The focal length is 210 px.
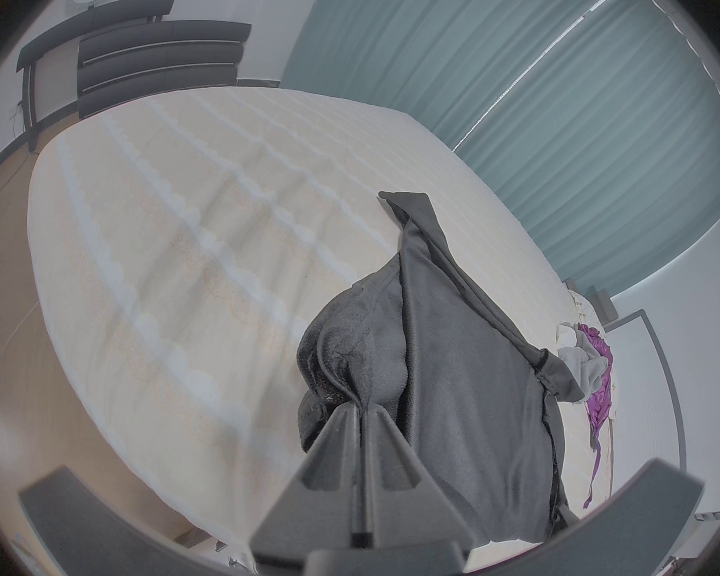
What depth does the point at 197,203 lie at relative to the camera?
160 mm

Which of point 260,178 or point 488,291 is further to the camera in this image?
point 488,291

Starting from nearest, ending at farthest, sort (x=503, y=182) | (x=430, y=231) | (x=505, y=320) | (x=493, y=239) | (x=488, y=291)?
(x=430, y=231) < (x=505, y=320) < (x=488, y=291) < (x=493, y=239) < (x=503, y=182)

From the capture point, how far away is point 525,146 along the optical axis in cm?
98.3

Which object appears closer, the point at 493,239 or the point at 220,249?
the point at 220,249

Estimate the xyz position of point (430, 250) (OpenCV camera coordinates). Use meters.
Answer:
(0.093, -0.050, 0.274)

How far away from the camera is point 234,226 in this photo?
0.169 m

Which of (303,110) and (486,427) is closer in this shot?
(486,427)

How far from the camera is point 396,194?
0.280 metres

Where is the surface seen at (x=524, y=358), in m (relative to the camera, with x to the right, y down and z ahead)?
(0.290, 0.120, 0.304)

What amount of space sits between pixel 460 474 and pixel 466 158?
1.641 metres

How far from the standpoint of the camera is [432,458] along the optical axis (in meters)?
0.140

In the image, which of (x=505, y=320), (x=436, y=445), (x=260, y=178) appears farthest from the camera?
(x=505, y=320)

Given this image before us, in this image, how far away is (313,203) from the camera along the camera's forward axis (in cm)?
23.2

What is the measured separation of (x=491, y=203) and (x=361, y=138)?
66.5cm

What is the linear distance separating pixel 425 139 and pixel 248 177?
2.849 ft

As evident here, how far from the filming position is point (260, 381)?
0.124 metres

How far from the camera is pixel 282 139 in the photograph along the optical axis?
0.274 meters

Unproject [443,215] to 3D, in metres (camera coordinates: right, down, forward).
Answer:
(0.165, -0.145, 0.398)

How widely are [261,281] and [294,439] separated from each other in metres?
0.117

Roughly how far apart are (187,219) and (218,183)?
0.188 ft

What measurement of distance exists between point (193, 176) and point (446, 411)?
34.1 centimetres

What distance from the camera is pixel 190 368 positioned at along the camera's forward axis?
0.106 m
